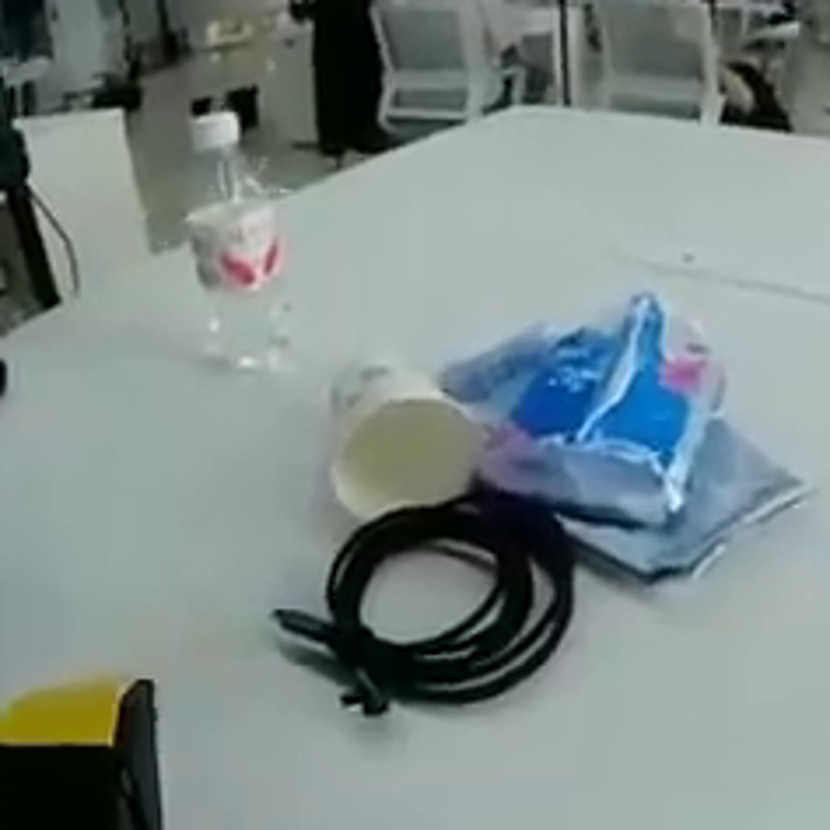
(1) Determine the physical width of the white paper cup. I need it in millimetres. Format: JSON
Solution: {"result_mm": 71}
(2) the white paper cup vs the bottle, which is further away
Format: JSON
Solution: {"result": "bottle"}
